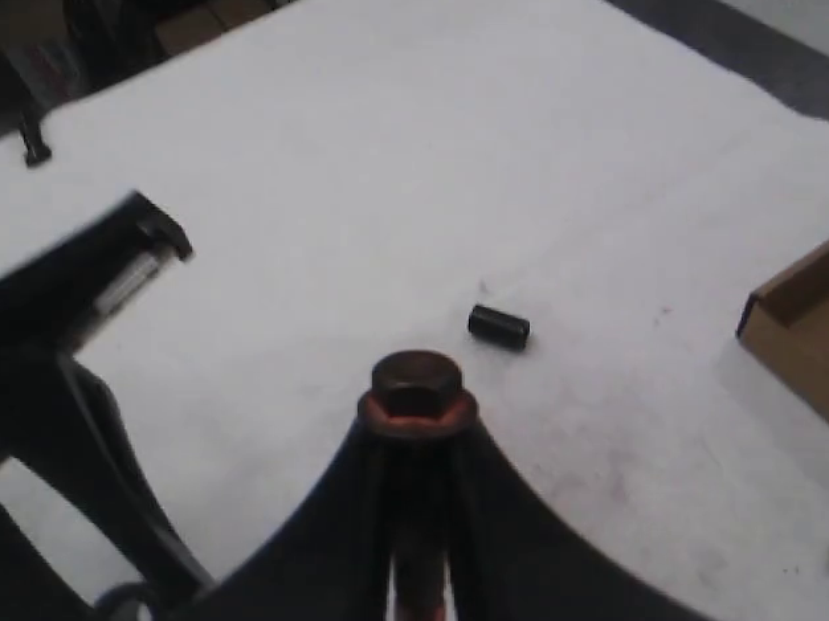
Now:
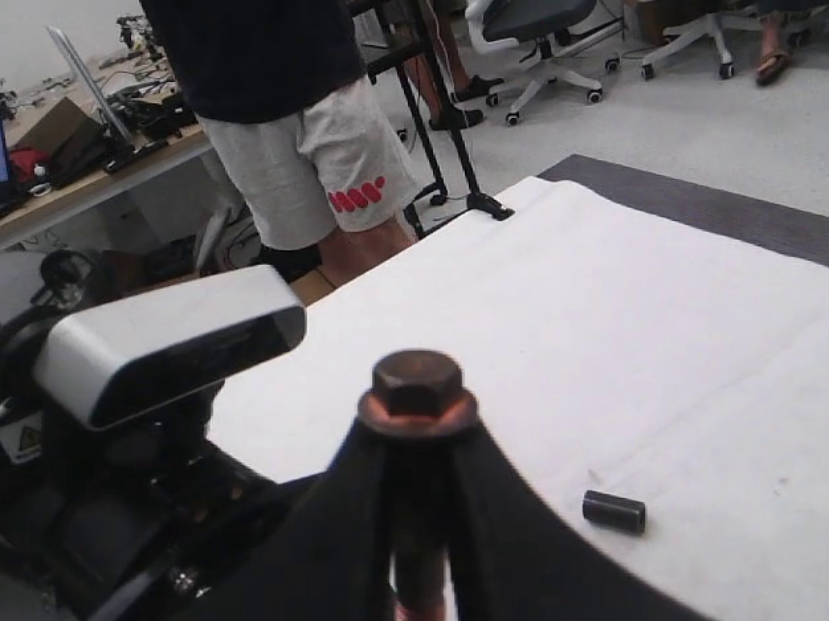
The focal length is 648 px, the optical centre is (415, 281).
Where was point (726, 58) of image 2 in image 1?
out of view
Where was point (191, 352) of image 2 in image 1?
moved
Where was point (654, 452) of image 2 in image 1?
[549, 269]
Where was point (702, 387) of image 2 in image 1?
[609, 205]
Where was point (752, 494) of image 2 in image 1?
[636, 321]
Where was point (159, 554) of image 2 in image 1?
moved
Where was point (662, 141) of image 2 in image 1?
out of view
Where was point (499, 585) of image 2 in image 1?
on the gripper
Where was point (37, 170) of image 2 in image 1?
out of view
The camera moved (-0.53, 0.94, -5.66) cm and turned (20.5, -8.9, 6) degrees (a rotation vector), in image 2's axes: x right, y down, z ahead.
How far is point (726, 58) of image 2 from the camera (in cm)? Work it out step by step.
In image 1: out of view, so can't triangulate
Estimated depth ≈ 267.8 cm
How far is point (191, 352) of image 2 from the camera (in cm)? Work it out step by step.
In image 1: it moved, so can't triangulate
Estimated depth ≈ 17.0 cm
